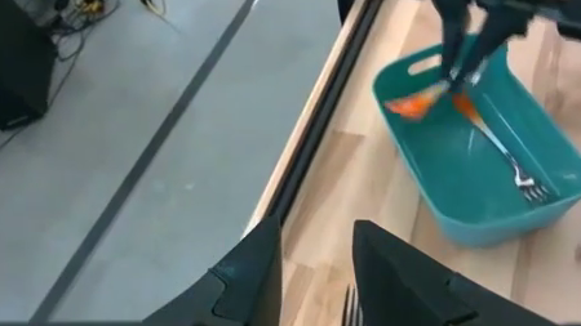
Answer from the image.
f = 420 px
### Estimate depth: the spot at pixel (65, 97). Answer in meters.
2.24 meters

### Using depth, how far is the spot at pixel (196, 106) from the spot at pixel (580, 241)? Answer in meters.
1.71 meters

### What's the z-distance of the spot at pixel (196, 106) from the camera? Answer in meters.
1.90 meters

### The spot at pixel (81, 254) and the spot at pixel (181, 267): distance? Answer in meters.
0.46 meters

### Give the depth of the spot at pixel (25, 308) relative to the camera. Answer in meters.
1.55 meters

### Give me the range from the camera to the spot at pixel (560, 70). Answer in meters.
0.48 meters

